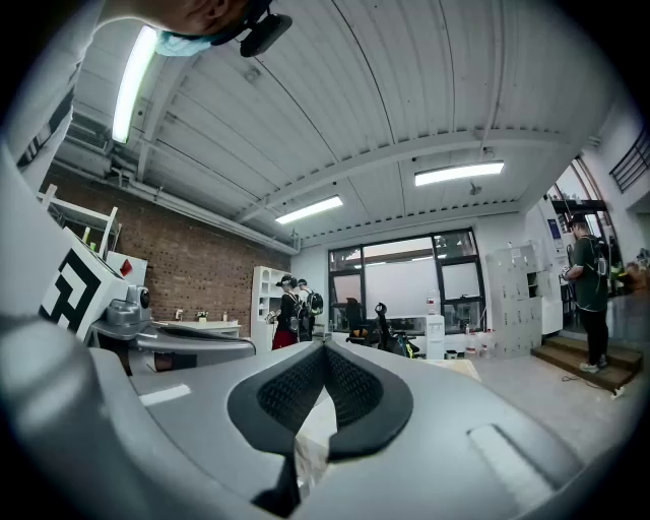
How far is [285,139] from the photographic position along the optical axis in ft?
4.627

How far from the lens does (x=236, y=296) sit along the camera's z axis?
107.86 inches

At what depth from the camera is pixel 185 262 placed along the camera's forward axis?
6.543 ft

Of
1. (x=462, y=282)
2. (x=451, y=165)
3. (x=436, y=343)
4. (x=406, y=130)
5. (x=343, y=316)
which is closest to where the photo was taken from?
(x=406, y=130)

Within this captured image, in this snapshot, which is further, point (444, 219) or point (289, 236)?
point (289, 236)

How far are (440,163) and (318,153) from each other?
5.344 feet

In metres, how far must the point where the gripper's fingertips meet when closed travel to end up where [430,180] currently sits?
2.096

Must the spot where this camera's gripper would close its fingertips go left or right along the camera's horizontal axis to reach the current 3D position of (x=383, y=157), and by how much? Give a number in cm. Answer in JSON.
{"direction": "right", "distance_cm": 65.3}

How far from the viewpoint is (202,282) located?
2.215 metres

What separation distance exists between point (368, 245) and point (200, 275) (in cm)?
356.9

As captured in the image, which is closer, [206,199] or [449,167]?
[449,167]

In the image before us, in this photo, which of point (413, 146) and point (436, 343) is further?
point (436, 343)

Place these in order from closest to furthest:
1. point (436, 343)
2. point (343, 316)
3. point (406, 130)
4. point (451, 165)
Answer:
point (406, 130) < point (451, 165) < point (436, 343) < point (343, 316)

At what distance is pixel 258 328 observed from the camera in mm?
2799

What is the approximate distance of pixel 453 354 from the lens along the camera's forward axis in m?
1.795

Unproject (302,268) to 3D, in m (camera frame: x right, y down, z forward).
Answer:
(-0.627, 0.131, 4.051)

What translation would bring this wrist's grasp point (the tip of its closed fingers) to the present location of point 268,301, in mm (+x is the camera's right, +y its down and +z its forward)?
(-1211, 747, 3008)

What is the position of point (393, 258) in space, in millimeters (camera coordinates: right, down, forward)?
(1543, -121, 3304)

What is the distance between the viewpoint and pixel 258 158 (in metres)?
1.627

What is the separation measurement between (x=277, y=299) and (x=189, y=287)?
1947 millimetres

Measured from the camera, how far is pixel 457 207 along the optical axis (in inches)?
95.07

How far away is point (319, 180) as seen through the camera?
184.9cm

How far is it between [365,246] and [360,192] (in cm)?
161.0

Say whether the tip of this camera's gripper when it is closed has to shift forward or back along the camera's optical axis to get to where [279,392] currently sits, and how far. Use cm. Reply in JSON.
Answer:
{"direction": "back", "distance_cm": 4.1}

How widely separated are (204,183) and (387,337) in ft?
11.984

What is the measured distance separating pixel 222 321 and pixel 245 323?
51.9 cm

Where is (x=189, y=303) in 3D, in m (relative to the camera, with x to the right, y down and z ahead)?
(-2.209, 0.639, 1.959)
